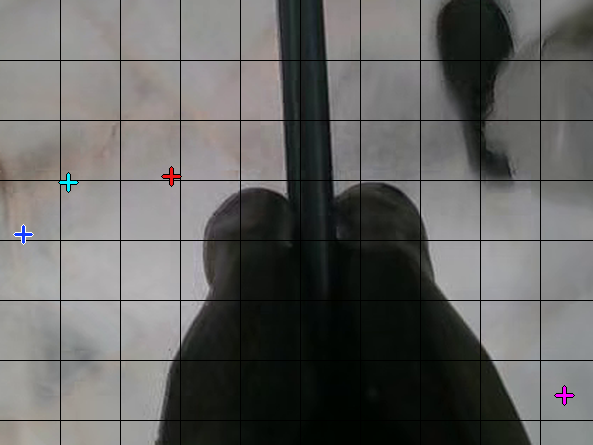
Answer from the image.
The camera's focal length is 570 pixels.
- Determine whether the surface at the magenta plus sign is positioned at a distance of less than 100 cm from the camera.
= yes
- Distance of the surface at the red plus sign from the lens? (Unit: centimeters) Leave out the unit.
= 59.6
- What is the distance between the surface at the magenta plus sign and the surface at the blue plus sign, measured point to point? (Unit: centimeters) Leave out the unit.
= 61.4
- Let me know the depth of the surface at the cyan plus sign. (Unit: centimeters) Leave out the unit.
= 61.0
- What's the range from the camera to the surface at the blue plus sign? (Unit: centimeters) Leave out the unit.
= 62.8
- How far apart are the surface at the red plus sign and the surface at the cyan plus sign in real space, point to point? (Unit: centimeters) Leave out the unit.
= 11.9
